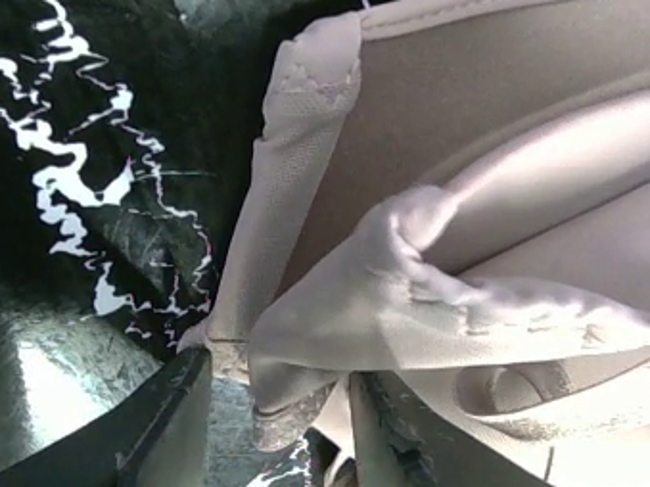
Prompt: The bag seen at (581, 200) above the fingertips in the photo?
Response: yes

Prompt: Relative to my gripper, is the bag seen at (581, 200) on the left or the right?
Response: right

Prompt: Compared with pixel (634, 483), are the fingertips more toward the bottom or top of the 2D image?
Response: top

